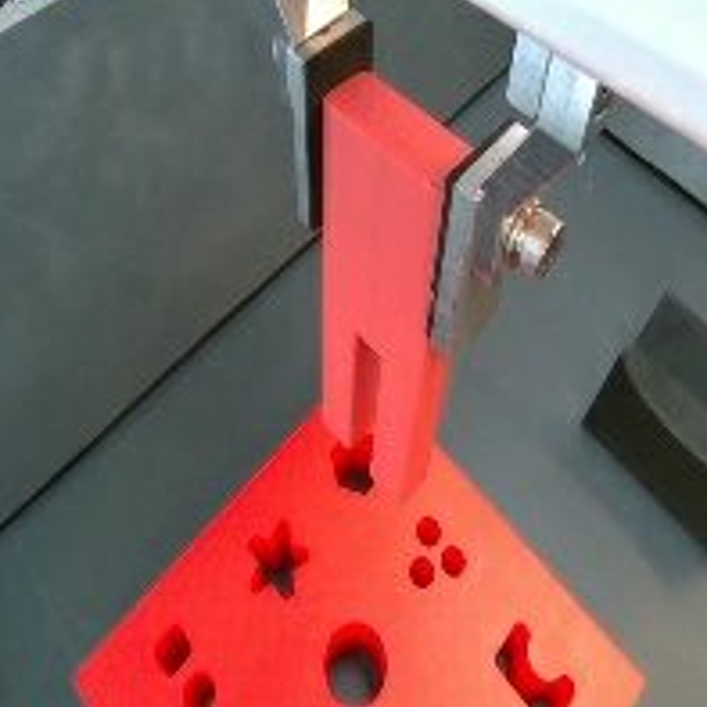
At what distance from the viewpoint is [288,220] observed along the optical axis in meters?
0.49

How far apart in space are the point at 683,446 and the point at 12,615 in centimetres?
45.4

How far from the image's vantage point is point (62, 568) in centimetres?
38.3

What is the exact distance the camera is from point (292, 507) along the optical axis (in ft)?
1.15

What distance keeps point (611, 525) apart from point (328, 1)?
36.4 centimetres

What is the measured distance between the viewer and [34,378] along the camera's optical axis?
0.39 meters

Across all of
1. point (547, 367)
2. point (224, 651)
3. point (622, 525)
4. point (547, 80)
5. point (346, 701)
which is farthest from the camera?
point (547, 367)

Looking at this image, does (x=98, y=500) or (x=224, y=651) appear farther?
(x=98, y=500)

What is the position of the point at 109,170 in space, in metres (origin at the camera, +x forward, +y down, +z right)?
(0.407, -0.099, -0.176)

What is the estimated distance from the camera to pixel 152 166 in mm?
422

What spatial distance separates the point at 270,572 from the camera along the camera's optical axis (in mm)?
369

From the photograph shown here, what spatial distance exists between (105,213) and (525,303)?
33.8cm

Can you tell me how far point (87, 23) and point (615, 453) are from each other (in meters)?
0.45

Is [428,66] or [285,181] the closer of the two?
[285,181]

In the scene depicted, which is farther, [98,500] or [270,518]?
[98,500]

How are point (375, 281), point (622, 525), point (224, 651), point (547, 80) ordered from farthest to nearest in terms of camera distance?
point (622, 525)
point (224, 651)
point (375, 281)
point (547, 80)

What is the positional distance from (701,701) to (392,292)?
13.69 inches

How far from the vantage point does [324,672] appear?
312mm

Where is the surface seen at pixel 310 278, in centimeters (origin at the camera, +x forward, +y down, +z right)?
(49.0, -4.9, -3.7)

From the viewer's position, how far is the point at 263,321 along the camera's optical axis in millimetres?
470

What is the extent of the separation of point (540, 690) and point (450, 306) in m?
0.27

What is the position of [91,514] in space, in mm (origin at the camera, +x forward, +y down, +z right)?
(399, 87, -187)

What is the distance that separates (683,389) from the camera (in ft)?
1.46
